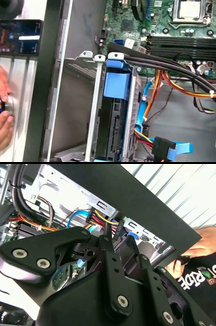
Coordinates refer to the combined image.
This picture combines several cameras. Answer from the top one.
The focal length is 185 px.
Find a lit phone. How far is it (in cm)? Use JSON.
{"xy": [10, 36], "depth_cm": 41.1}
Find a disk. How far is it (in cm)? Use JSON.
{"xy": [115, 123], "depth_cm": 19.9}
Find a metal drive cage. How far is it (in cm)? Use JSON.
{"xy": [94, 128], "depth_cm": 20.2}
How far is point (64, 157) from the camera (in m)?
0.210
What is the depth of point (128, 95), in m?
0.209
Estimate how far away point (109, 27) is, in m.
0.355
